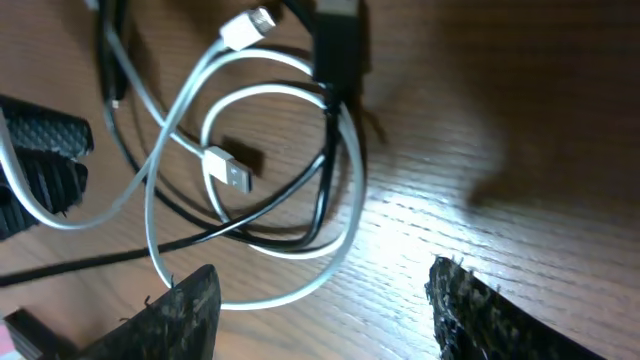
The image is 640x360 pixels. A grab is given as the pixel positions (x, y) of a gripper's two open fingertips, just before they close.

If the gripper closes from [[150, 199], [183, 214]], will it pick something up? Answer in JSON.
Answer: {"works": false, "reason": "blocked"}

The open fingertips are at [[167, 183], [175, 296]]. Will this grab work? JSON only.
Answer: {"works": false, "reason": "blocked"}

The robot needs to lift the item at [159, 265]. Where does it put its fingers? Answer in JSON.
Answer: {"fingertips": [[142, 228], [201, 269]]}

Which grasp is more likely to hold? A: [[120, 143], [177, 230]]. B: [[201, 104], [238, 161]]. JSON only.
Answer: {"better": "A", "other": "slips"}

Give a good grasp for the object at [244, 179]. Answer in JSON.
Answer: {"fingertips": [[135, 157], [166, 208]]}

